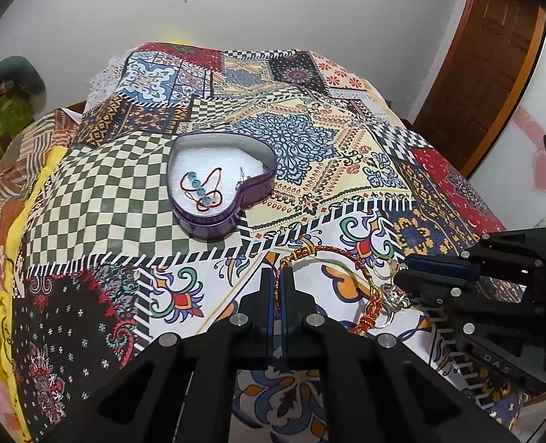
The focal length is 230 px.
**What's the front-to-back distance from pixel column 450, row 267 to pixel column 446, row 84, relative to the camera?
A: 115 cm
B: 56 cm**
A

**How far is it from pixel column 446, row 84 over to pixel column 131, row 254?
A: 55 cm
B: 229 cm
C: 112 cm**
B

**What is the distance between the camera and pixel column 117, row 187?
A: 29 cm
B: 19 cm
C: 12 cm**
B

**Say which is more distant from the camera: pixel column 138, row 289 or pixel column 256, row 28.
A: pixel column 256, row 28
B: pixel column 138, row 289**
A

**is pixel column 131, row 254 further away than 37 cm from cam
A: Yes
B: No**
B

